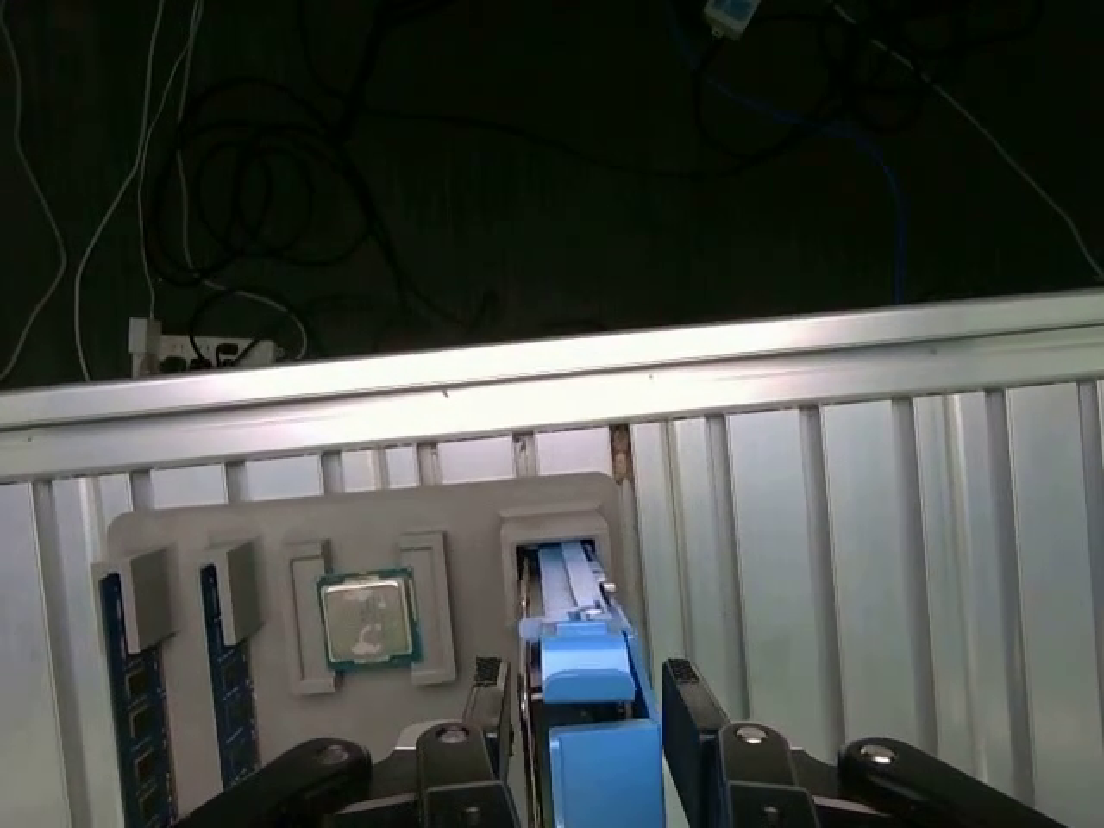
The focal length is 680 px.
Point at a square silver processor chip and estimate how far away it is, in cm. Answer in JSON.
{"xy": [364, 623], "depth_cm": 26.3}
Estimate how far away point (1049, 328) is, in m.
0.284
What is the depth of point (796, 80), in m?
1.103
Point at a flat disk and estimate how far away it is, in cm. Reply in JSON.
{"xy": [594, 766], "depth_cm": 12.1}
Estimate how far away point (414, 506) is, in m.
0.275
